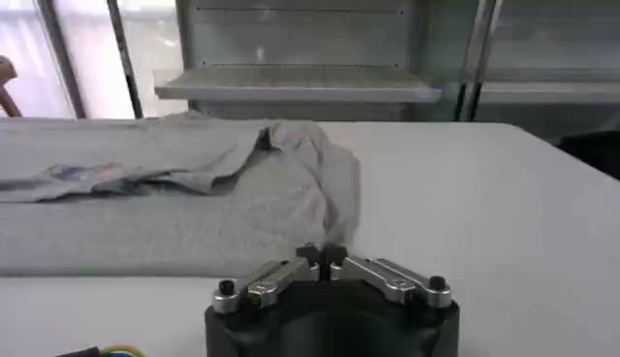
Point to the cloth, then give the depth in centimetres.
<334, 210>, 28 centimetres

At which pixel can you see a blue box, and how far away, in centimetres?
I don't see the blue box anywhere in the frame.

